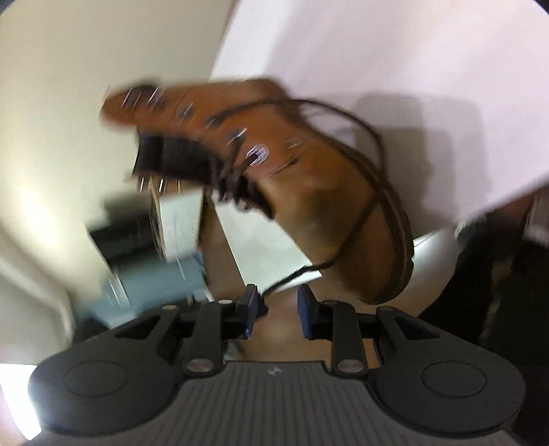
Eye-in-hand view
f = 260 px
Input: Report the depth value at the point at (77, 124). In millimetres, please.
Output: Around 1248 millimetres.
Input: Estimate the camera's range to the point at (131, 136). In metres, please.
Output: It's about 1.678 metres away.
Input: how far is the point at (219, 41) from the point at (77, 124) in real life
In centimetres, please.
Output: My estimate is 113.7 centimetres.
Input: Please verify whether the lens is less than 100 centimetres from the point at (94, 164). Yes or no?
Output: No.
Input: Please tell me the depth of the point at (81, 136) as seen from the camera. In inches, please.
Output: I'd say 53.2 inches.
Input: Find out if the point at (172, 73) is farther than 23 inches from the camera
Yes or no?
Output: Yes.
